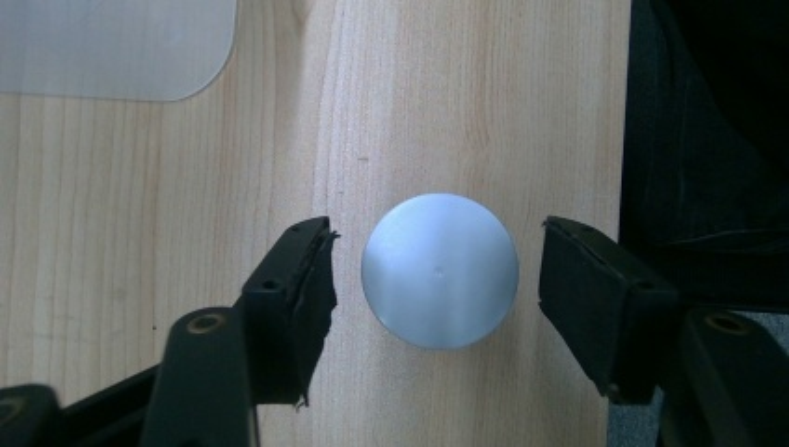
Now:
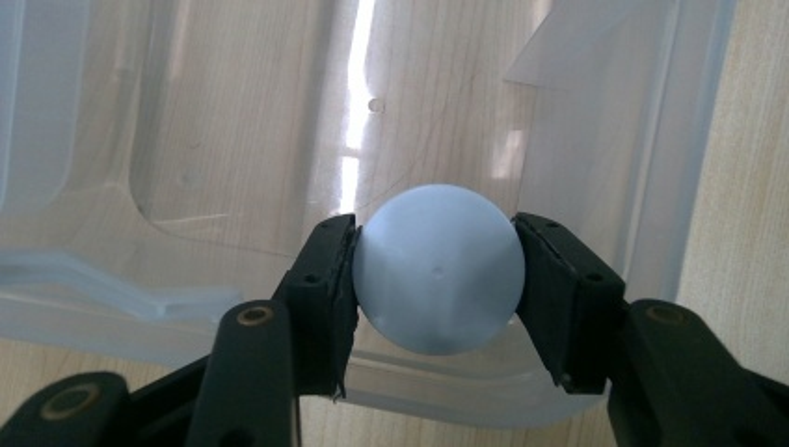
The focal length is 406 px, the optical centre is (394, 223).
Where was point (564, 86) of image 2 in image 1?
out of view
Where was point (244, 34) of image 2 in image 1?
out of view
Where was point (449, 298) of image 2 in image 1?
moved
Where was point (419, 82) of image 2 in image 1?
out of view
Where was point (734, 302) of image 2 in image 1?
[475, 85]
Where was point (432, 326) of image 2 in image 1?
moved
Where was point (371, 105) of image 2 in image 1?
out of view
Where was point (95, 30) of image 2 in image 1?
out of view
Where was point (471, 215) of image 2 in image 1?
moved
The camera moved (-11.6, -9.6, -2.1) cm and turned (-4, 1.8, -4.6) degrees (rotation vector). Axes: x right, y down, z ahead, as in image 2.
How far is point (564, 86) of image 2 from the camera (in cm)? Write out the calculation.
In image 1: out of view, so can't triangulate
Depth ≈ 17.2 cm
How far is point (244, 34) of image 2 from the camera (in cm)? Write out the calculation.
In image 1: out of view, so can't triangulate
Depth ≈ 17.7 cm
